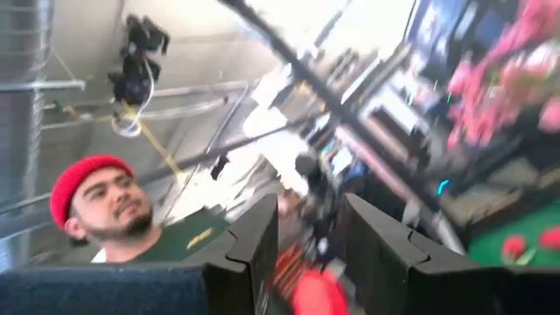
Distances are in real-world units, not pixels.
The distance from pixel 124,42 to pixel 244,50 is 4.4 ft.
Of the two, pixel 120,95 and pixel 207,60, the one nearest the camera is pixel 120,95.
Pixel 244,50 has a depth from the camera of 10.9 ft.
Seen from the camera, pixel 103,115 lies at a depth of 9.0 ft.
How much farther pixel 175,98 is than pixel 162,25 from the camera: 2.5 ft.
